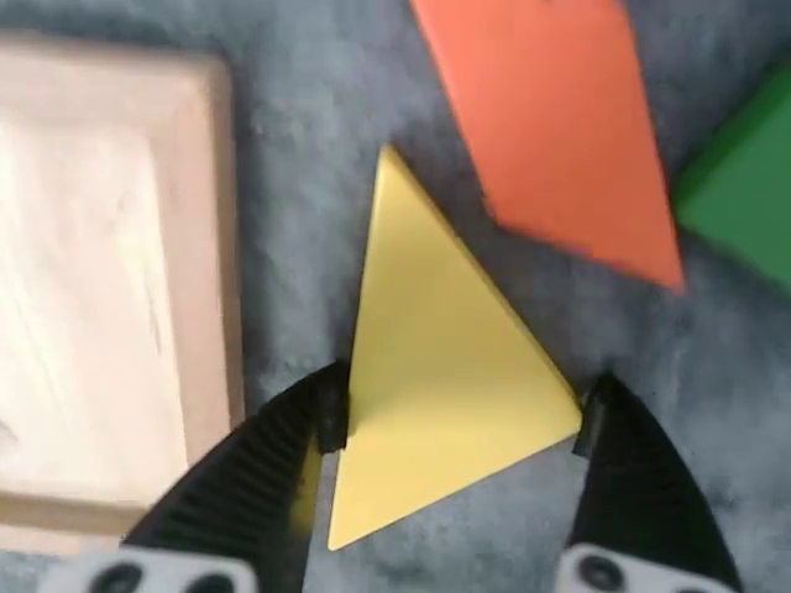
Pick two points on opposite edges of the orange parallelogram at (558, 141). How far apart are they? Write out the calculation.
Actual span ~ 2.5 cm
Endpoints: (474, 160), (650, 122)
Apparent span = sqrt((650 - 474)**2 + (160 - 122)**2) = 180 px
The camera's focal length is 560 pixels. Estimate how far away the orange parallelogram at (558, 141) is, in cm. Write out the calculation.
Depth = focal length * actual span / apparent span = 560 * 2.5 / 180 = 7.8 cm
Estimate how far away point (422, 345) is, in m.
0.107
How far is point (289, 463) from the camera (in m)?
0.095
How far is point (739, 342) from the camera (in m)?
0.107
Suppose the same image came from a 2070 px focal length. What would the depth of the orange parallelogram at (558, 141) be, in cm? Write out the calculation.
Depth = focal length * actual span / apparent span = 2070 * 2.5 / 180 = 28.8 cm
